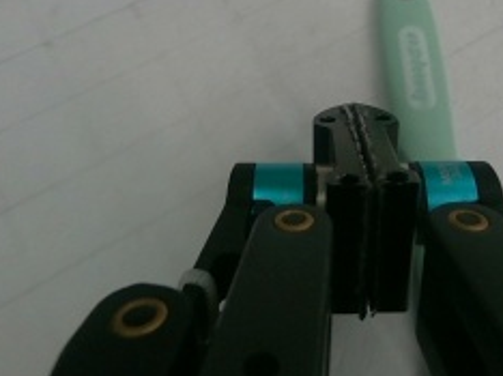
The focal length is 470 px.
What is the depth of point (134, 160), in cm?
11.2
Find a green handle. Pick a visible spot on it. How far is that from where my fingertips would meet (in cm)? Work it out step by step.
Where the fingertips would meet: at (340, 163), depth ≈ 11.2 cm
Green handle: at (411, 56), depth ≈ 12.7 cm
Ahead = object depth − fingertip depth = 12.7 − 11.2 = 1.5 cm
Right of the fingertips ≈ 2.1 cm
Down from the fingertips ≈ -2.8 cm
Straight-line distance = √(ahead² + right² + down²) = √(1.5² + 2.1² + (-2.8)²) = 3.8 cm
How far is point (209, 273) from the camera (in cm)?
7.1
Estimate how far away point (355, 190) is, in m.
0.075
